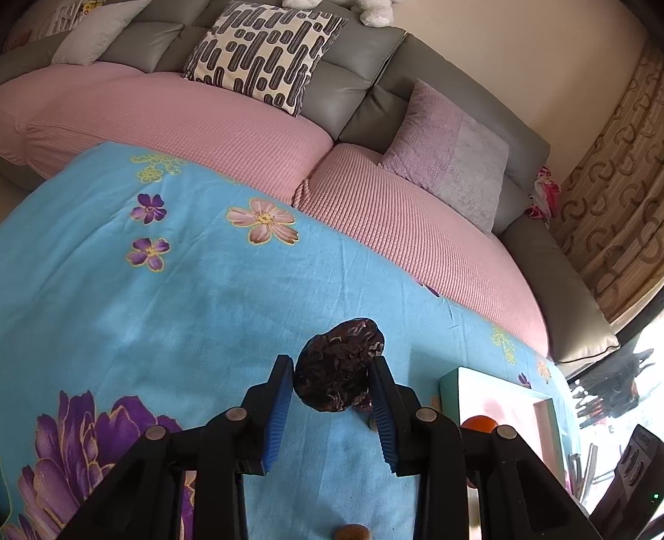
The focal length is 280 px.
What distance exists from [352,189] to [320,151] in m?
0.26

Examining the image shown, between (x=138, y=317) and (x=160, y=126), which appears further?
(x=160, y=126)

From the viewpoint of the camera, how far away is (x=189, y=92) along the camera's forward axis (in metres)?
0.49

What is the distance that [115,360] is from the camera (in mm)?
139

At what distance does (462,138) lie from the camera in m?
0.66

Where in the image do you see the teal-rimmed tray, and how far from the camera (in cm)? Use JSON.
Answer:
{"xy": [500, 389], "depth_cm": 29.4}

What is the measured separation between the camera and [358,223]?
17.21 inches

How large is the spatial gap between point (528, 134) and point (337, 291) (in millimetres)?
1117

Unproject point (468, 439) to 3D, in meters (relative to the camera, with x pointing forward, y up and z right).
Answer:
(0.064, -0.051, 0.042)

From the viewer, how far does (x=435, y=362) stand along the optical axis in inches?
11.48

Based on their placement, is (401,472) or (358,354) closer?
(401,472)

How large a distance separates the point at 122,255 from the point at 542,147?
1.37m

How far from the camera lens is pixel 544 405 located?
325 mm

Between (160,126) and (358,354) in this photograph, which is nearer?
(358,354)

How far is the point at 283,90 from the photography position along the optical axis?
607 millimetres

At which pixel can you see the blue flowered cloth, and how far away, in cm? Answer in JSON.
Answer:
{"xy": [152, 314], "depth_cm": 17.7}

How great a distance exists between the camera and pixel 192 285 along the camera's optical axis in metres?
0.21

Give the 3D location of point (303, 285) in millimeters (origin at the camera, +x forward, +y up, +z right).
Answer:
(272, -15, -29)

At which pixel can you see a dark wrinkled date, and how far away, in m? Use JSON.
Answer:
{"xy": [338, 371], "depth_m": 0.106}

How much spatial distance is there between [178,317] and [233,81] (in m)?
0.68
